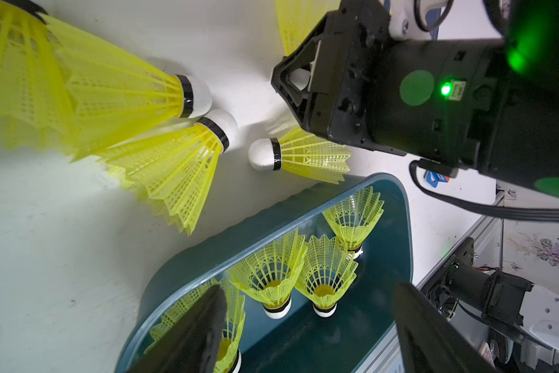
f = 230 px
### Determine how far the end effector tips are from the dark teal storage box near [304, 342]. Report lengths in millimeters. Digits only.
188

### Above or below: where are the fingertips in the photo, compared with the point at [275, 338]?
above

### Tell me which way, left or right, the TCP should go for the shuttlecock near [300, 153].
left

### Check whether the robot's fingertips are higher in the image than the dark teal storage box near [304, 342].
yes

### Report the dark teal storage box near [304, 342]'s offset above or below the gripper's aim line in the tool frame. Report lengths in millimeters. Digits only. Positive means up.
-174

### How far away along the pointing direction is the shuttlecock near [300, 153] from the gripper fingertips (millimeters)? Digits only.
111

